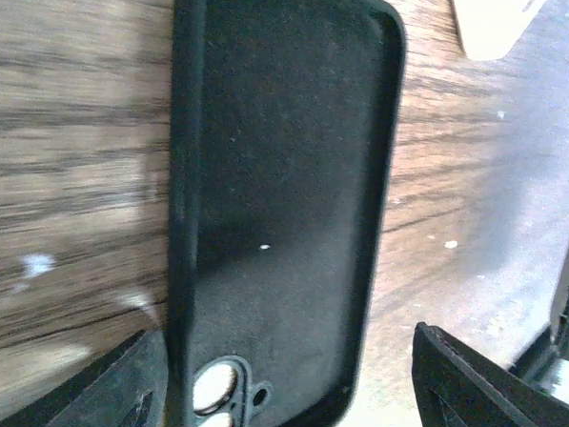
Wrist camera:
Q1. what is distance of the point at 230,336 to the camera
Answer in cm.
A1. Approximately 11.2 centimetres

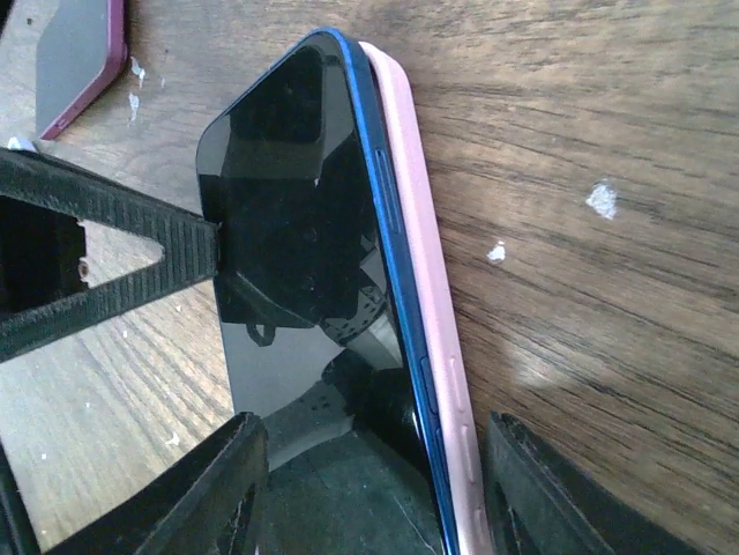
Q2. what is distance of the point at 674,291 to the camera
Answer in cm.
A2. Approximately 7.7 centimetres

